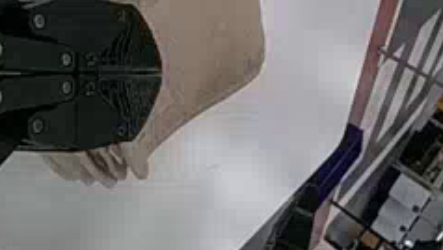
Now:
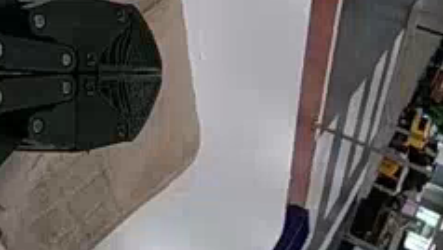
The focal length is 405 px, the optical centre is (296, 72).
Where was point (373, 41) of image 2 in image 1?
out of view
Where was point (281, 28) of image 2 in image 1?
out of view
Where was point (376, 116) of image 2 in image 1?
out of view
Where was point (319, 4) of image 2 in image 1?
out of view
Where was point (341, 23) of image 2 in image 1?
out of view
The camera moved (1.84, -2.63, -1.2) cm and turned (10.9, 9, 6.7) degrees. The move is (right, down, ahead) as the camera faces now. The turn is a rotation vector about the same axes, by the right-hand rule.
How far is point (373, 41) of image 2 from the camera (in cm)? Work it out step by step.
In image 1: out of view, so can't triangulate
Depth ≈ 501.7 cm
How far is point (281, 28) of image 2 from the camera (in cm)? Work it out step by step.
In image 1: out of view, so can't triangulate
Depth ≈ 58.0 cm
